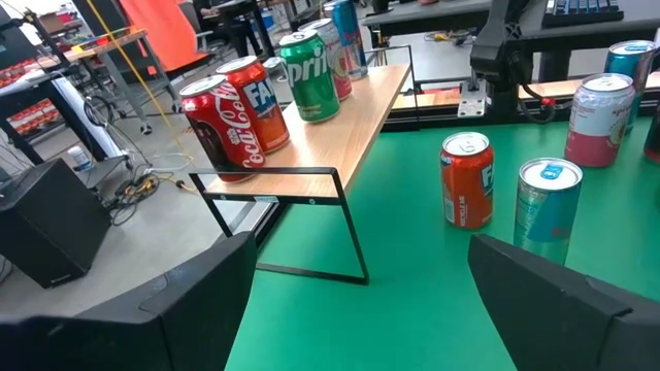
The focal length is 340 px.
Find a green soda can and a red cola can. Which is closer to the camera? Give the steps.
Green soda can: pixel (308, 75), depth ≈ 45.9 cm
Red cola can: pixel (220, 126), depth ≈ 37.3 cm
Depths: 37.3 < 45.9
Answer: red cola can
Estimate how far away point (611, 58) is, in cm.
48.5
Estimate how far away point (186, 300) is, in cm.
6.6
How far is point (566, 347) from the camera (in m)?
0.068
